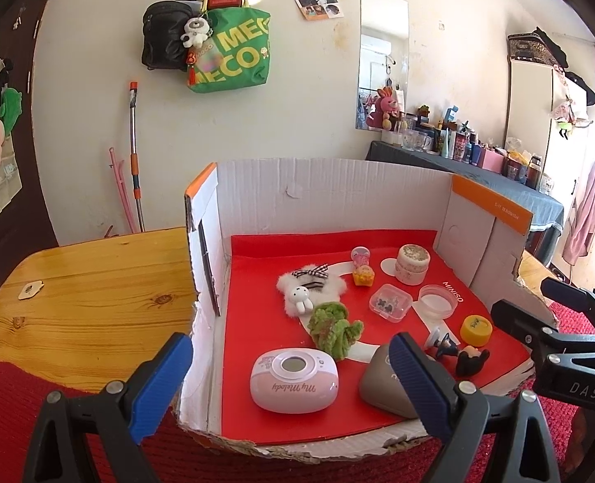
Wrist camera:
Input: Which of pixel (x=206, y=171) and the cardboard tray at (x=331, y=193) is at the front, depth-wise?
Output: pixel (x=206, y=171)
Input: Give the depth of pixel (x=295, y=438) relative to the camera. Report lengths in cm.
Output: approx. 10.7 cm
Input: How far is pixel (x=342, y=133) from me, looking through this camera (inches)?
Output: approx. 46.0 in
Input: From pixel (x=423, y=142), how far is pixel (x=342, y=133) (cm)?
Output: approx. 42.7 cm
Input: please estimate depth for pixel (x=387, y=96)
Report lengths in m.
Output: approx. 1.079 m
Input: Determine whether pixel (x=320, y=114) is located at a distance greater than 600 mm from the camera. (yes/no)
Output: yes
